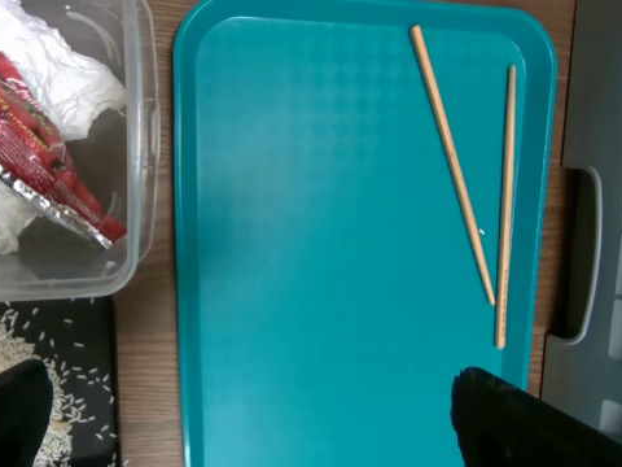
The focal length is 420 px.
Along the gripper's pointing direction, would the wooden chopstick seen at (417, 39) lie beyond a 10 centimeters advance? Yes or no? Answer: yes
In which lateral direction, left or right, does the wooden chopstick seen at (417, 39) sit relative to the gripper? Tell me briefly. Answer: Right.
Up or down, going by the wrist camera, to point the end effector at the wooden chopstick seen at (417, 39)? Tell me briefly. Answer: Up, as the camera sees it.
